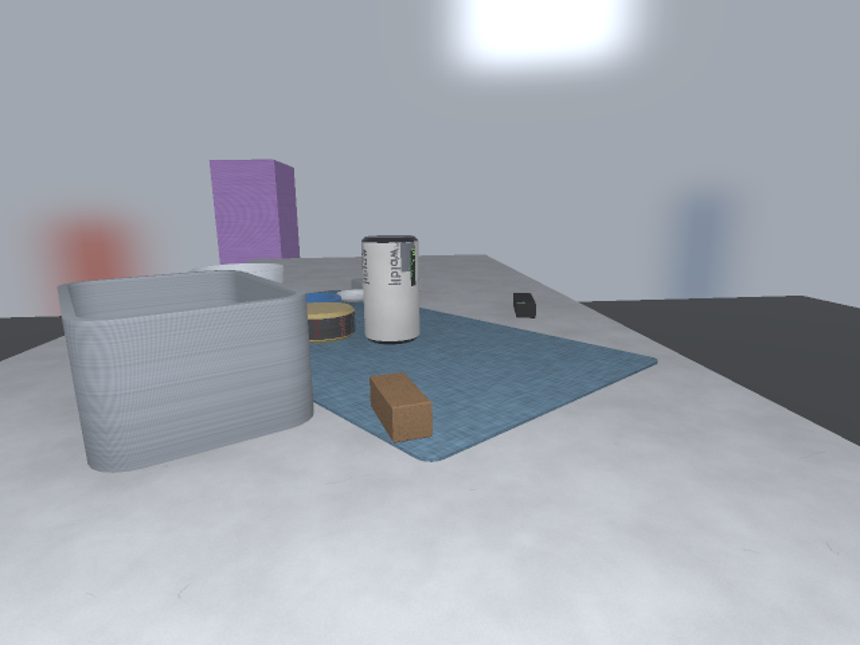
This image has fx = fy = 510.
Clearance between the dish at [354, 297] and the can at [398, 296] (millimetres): 209mm
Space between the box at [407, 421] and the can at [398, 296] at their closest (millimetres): 176mm
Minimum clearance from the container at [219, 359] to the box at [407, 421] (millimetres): 45mm
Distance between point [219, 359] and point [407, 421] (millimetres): 130mm
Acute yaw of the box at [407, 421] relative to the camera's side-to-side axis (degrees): 71 degrees
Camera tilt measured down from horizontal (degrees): 13 degrees
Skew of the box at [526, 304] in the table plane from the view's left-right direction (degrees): 84 degrees
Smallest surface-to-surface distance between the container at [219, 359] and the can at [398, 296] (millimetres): 136mm
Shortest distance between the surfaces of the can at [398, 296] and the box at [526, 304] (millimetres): 171mm
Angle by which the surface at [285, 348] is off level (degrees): 90 degrees
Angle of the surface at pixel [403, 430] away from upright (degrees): 0 degrees
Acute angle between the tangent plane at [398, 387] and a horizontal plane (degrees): 0 degrees
